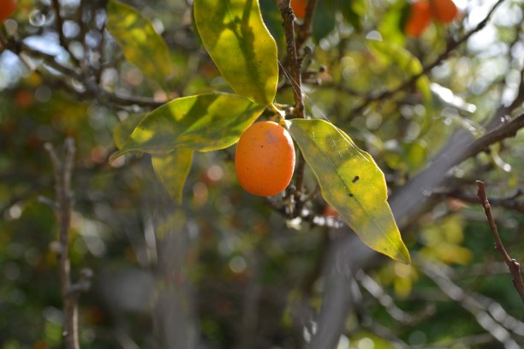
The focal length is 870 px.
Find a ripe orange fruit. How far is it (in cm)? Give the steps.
Pixel: (264, 159)
Opposite edges: (262, 195), (267, 121)
Size in pixels = √((267 - 262)² + (195 - 121)²) = 74 px
Real size ≈ 3.1 cm
Depth = focal length × real size / size in pixels = 870 × 3.1 / 74 = 36.4 cm
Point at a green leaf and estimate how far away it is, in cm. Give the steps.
Pixel: (194, 124)
Opposite edges: (117, 155), (264, 107)
Size in pixels = √((264 - 117)² + (155 - 107)²) = 155 px
Real size ≈ 6.8 cm
Depth = focal length × real size / size in pixels = 870 × 6.8 / 155 = 38.2 cm
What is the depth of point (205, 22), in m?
0.37
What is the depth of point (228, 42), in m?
0.38
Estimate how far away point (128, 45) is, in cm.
49.5
